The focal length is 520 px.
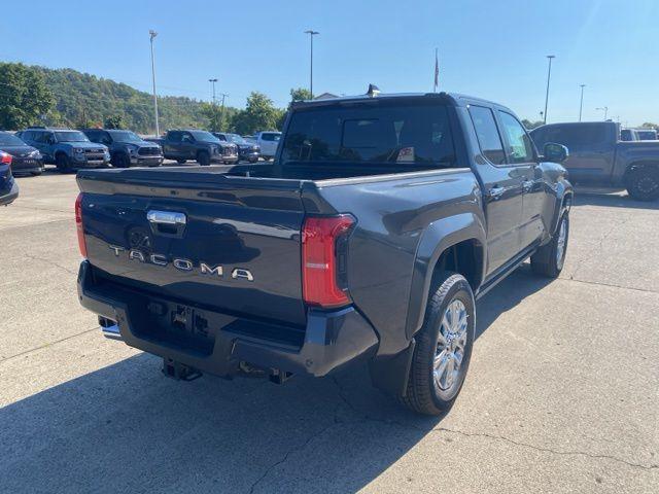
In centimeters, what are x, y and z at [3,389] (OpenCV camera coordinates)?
(-219, 96, 349)

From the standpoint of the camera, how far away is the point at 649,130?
22.9m

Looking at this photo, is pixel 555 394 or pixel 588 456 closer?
pixel 588 456

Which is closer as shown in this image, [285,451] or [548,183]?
[285,451]

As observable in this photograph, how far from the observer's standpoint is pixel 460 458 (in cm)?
280

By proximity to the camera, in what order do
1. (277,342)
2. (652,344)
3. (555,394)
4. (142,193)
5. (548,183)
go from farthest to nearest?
(548,183), (652,344), (555,394), (142,193), (277,342)

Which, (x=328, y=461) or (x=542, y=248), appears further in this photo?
(x=542, y=248)

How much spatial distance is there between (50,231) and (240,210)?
759cm

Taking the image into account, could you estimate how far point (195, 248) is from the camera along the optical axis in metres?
2.55

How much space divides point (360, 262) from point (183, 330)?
108 cm

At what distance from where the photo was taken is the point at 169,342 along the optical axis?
2.75 metres

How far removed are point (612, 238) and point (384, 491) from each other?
7.90 m

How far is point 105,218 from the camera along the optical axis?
9.84 feet

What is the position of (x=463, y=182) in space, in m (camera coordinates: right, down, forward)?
(0.88, -0.42, 3.42)

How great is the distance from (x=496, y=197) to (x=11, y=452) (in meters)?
3.54

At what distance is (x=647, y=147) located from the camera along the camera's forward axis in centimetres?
1338

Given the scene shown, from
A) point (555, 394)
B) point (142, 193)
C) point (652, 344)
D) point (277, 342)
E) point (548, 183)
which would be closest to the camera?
point (277, 342)

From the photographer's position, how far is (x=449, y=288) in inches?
121

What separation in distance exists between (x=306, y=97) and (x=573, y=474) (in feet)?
191

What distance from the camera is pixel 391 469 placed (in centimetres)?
271

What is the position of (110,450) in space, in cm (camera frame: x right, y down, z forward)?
(-121, 112, 287)

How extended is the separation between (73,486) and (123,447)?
0.35m

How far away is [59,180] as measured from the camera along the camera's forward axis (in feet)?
59.8
